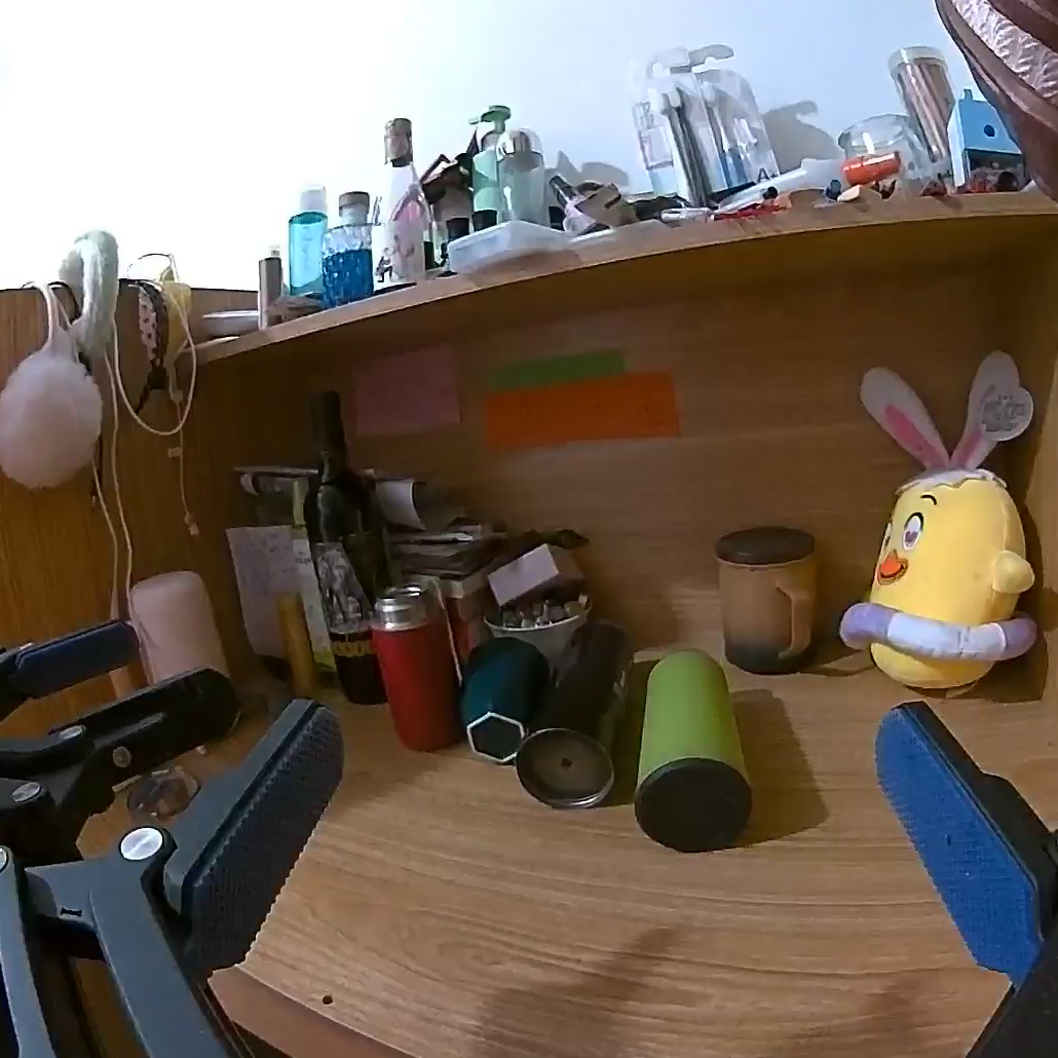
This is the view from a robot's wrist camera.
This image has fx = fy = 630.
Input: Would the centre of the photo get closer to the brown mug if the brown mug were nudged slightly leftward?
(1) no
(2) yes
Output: (2) yes
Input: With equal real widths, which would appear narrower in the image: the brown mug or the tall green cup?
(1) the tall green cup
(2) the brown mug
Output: (2) the brown mug
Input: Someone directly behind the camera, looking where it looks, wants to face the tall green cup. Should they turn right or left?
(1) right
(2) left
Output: (1) right
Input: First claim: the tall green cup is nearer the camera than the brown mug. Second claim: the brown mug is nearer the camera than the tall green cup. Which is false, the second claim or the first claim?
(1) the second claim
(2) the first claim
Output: (1) the second claim
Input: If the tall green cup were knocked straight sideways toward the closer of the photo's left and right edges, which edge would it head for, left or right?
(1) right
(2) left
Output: (1) right
